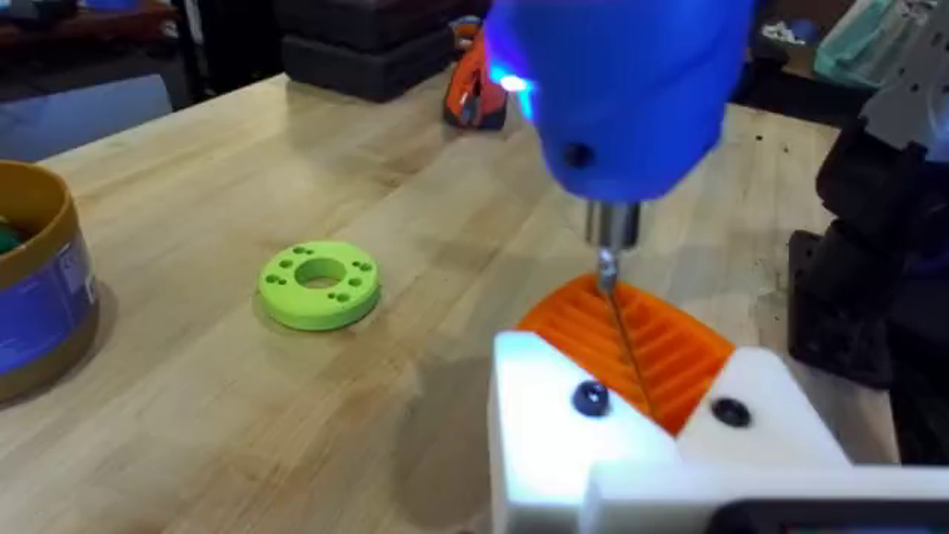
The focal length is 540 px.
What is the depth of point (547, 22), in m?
0.094
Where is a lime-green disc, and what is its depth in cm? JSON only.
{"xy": [319, 282], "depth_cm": 42.9}
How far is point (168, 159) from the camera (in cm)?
56.5
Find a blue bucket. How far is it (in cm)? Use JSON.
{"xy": [30, 297], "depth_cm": 29.3}
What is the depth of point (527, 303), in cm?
43.8
